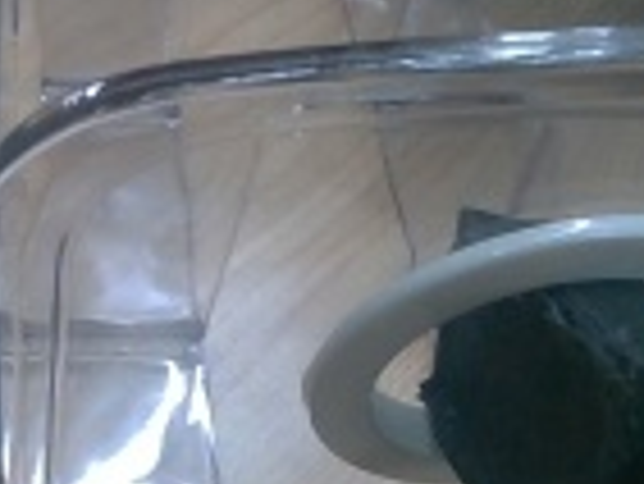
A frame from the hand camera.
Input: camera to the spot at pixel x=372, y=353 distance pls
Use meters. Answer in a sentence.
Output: Along the camera's viewing axis, the spot at pixel x=372, y=353 is 0.101 meters out.
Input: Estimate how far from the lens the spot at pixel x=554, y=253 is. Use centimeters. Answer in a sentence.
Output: The spot at pixel x=554, y=253 sits 9.5 centimeters from the camera.
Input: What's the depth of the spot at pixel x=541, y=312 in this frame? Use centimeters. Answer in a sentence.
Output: The spot at pixel x=541, y=312 sits 9.5 centimeters from the camera.
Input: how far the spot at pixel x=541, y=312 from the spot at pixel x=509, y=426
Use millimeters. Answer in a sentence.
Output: A straight line from the spot at pixel x=541, y=312 to the spot at pixel x=509, y=426 would be 13 millimeters long.
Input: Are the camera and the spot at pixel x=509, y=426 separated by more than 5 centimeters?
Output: yes
